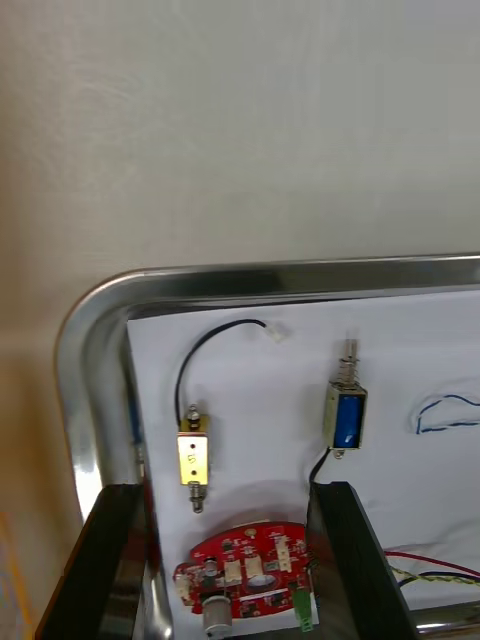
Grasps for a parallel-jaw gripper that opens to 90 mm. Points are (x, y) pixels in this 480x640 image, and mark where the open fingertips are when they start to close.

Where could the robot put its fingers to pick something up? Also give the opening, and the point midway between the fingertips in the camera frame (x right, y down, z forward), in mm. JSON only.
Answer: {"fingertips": [[303, 405], [378, 408]], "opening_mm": 38, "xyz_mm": [55, 48, 193]}

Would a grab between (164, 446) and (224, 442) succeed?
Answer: Yes

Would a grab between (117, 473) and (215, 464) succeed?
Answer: No

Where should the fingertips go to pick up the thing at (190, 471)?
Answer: [[155, 450], [228, 444]]

